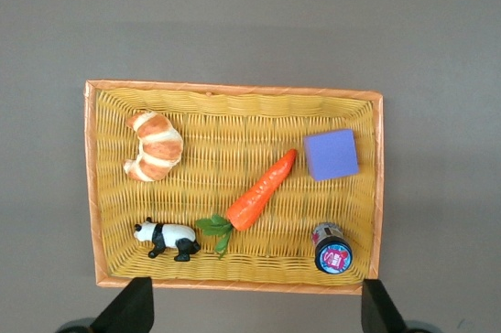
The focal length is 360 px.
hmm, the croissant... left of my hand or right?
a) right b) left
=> b
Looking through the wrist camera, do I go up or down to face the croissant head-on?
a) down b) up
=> b
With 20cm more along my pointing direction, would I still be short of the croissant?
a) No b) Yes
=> b
